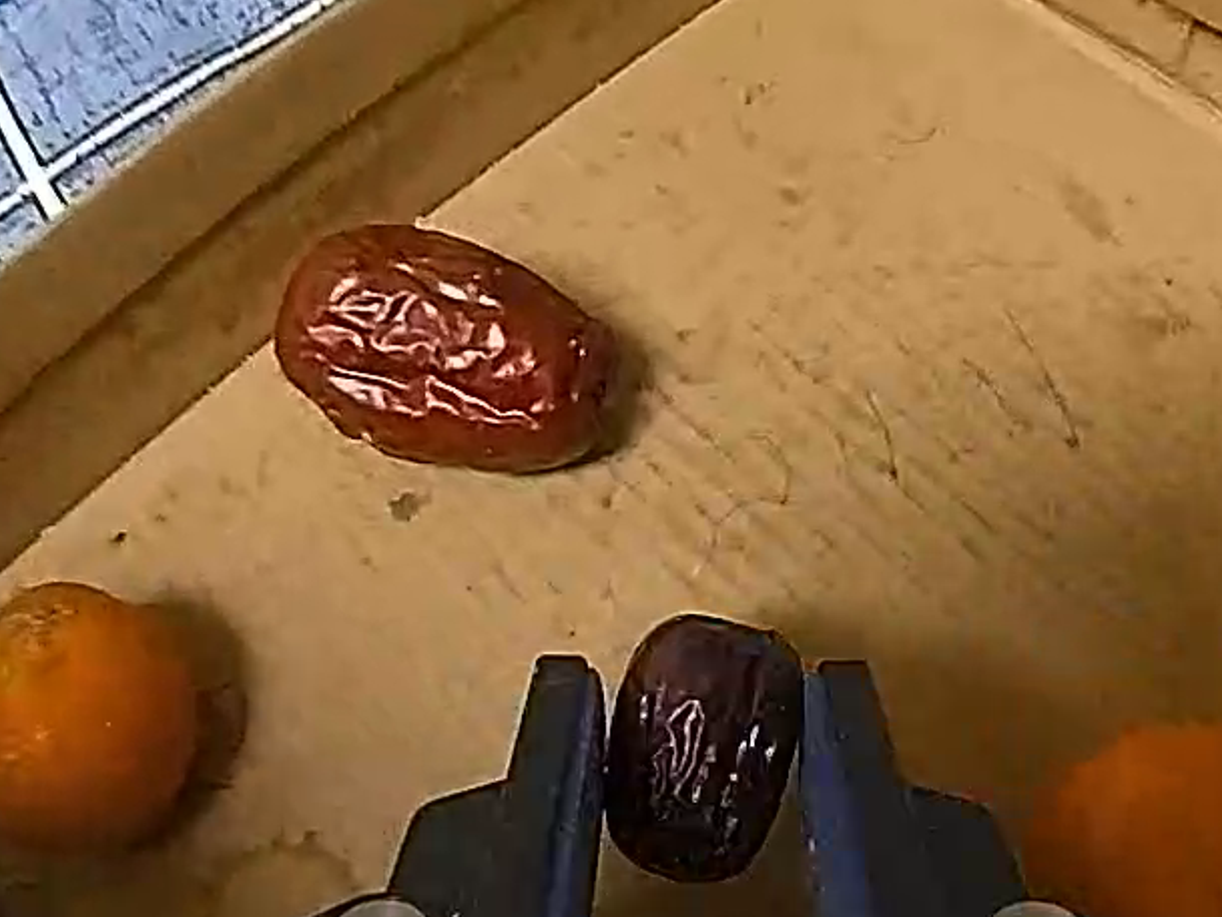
**Question:** Please tell me how long the dark red date seen at (420, 342) is. I need it in metres.
**Answer:** 0.044 metres

**Question:** Quick check: width of the dark red date seen at (420, 342) (metres)?
**Answer:** 0.028 metres

